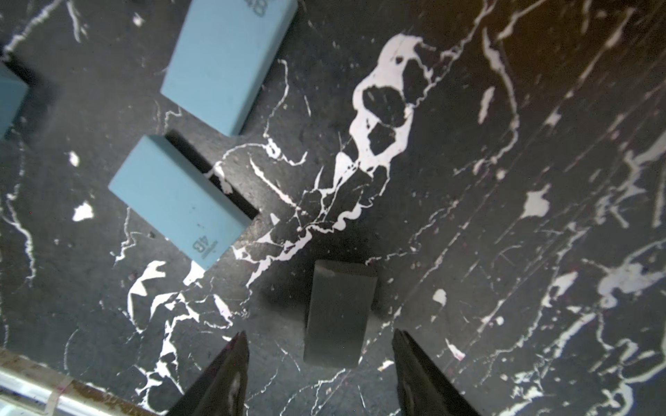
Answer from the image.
Input: Which way should a wrist camera swing, right or left, to re-center its view from the dark grey eraser at column 343, row 282 to the blue eraser at column 232, row 33?
Output: left
Input: Which side, right or left, should the arm veer to deliberately nudge the blue eraser at column 232, row 33?
Output: left
